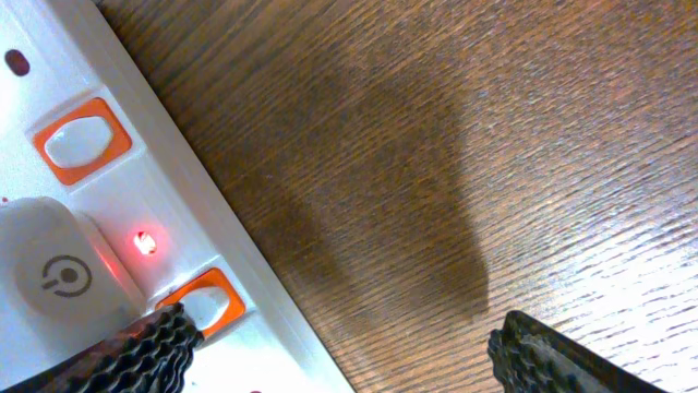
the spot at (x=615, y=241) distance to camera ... 9.4 centimeters
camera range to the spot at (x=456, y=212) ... 10.1 centimeters
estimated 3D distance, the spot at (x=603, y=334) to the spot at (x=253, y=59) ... 12.7 centimeters
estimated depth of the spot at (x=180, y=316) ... 9.1 centimeters
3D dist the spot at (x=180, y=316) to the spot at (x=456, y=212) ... 7.9 centimeters
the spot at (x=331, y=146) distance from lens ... 10.3 centimeters
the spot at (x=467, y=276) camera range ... 10.5 centimeters
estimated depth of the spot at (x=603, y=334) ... 10.0 centimeters
